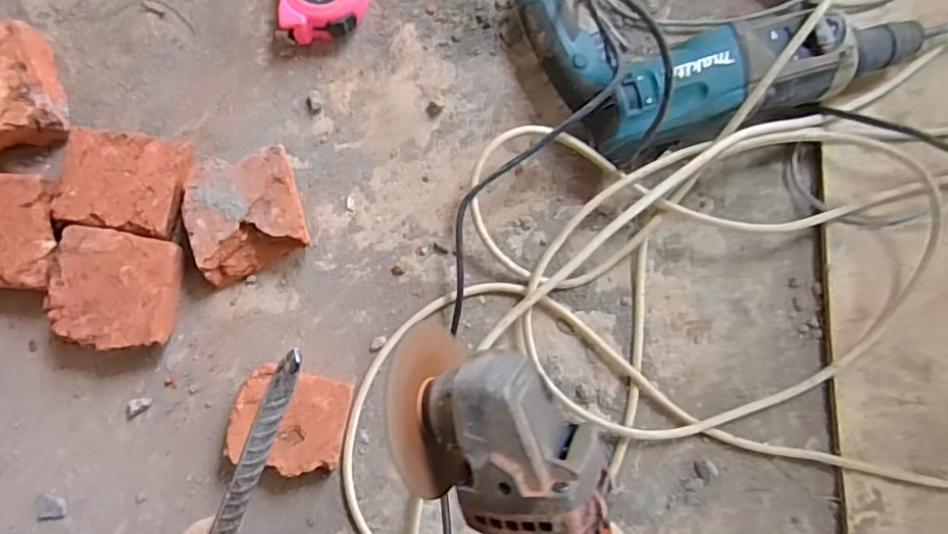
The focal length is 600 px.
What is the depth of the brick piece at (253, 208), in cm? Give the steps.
Opposite edges: (209, 160), (242, 281)
Actual size ≈ 12.4 cm
Size in the image = √((242 − 209)² + (281 − 160)²) = 125 px
Distance = focal length × actual size ÷ size in the image = 600 × 12.4 ÷ 125 = 59.5 cm
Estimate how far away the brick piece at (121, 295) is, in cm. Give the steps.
Opposite edges: (47, 288), (181, 288)
Actual size ≈ 13.0 cm
Size in the image = 181 − 47 = 134 px
Distance = focal length × actual size ÷ size in the image = 600 × 13.0 ÷ 134 = 58.2 cm
